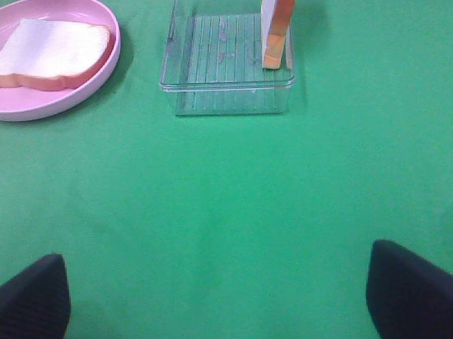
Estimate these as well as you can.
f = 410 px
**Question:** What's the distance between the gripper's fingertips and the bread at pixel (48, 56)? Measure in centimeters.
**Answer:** 41.7 centimeters

